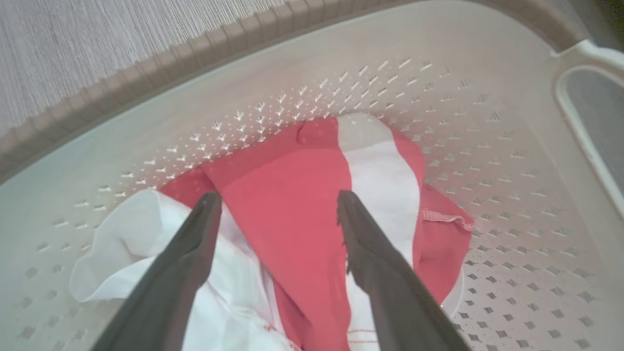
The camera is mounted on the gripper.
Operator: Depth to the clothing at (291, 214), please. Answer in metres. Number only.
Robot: 0.159
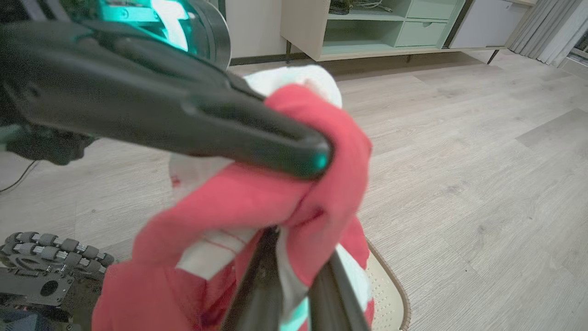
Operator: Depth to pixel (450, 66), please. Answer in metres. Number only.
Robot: 1.888
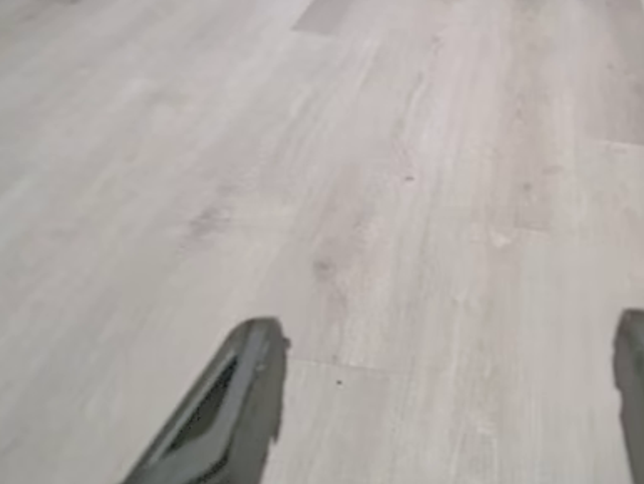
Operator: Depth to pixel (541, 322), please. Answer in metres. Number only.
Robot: 0.911
